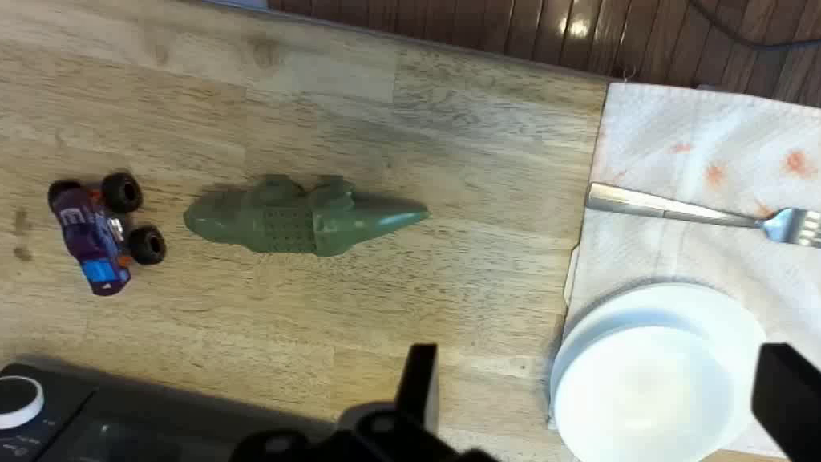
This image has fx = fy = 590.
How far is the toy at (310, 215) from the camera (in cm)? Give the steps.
True size ≈ 16.1 cm
Edge pixels: (184, 214), (426, 217)
Size in pixels = sqrt((426 - 184)^2 + (217 - 214)^2) = 242 px
Depth = focal length * true size / size in pixels = 590 * 16.1 / 242 = 39.3 cm
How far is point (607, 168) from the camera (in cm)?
41.4
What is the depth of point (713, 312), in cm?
45.3
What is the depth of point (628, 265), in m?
0.444
